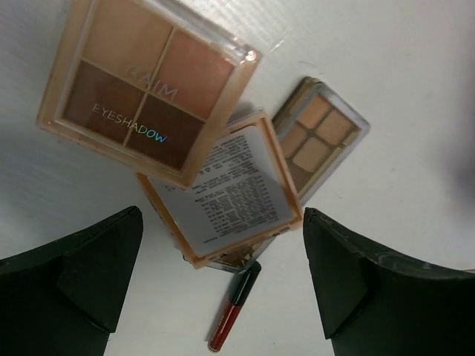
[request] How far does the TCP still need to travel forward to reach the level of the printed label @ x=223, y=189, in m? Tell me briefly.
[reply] Around 0.009 m to go.
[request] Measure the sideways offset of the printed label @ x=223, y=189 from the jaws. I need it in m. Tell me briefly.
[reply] Probably 0.001 m right.
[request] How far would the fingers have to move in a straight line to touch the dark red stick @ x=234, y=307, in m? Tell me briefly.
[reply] roughly 0.120 m
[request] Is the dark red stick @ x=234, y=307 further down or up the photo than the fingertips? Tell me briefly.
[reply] The dark red stick @ x=234, y=307 is further down in the photo.
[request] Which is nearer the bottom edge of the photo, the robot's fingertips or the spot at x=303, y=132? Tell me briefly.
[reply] The robot's fingertips are closer to the bottom edge than the spot at x=303, y=132.
